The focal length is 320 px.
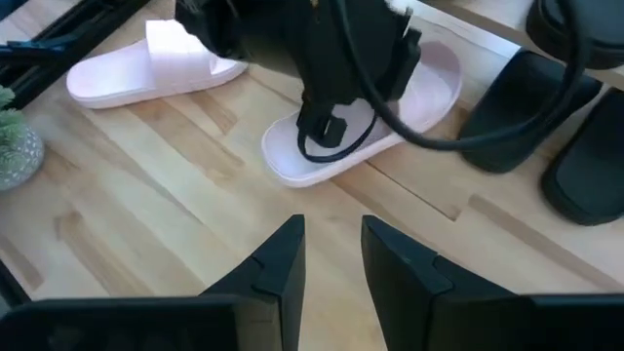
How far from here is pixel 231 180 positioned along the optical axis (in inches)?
15.30

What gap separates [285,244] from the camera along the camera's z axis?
81mm

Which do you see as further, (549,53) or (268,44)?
(549,53)

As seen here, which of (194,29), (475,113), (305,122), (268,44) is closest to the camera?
(268,44)

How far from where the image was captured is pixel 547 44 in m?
0.245

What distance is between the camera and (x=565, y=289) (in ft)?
1.025

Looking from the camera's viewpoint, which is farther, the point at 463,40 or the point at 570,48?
the point at 463,40

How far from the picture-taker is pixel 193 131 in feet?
1.375

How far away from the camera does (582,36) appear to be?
22.2cm

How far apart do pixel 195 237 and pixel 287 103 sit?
0.203 meters

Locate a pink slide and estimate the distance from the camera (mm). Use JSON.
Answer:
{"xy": [361, 116], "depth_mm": 327}

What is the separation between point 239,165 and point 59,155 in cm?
25.7

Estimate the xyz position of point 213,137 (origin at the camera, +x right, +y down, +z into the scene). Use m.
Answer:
(-0.128, -0.050, 0.413)

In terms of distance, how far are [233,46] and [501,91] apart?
0.319 meters

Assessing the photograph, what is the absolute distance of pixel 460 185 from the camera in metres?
0.359

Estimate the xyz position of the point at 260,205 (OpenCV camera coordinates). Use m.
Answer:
(-0.059, 0.035, 0.374)

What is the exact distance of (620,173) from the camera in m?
0.318

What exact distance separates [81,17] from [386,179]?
538 millimetres
